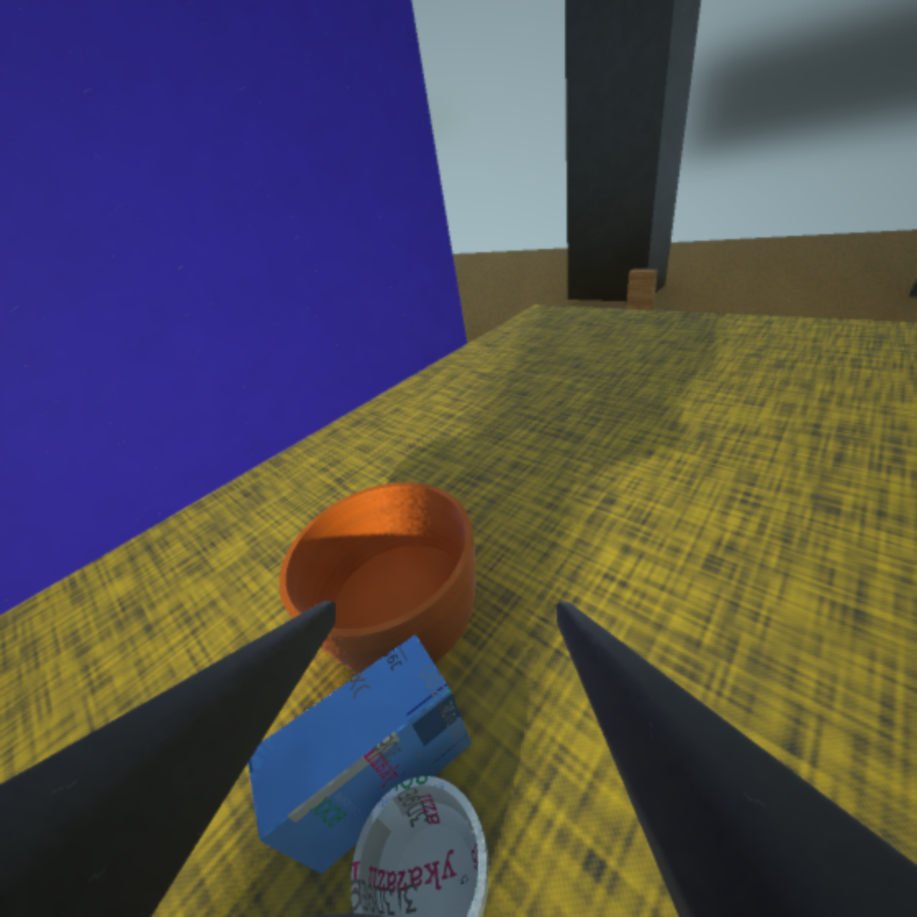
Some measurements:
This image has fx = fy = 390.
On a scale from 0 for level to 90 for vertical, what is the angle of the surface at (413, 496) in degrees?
approximately 87 degrees
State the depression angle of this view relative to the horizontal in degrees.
approximately 35 degrees
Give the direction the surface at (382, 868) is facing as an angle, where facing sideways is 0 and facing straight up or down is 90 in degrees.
approximately 15 degrees
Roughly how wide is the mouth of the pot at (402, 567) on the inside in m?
approximately 0.114 meters
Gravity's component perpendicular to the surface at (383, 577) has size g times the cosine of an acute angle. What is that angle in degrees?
approximately 0 degrees
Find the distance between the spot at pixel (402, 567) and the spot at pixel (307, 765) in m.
approximately 0.153 meters
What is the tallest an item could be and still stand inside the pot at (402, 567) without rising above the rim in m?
approximately 0.058 meters
